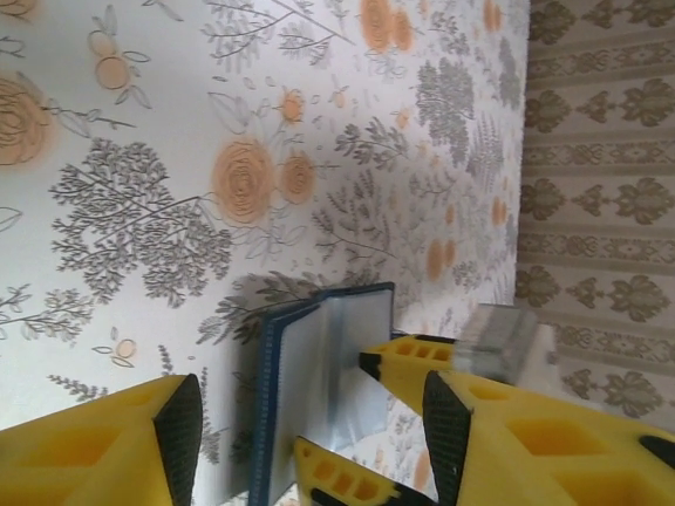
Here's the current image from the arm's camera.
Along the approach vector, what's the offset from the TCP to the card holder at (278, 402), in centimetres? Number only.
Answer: 9.2
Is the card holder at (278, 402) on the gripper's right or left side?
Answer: left
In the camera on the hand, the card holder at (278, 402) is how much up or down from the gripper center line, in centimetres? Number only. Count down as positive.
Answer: 10.2
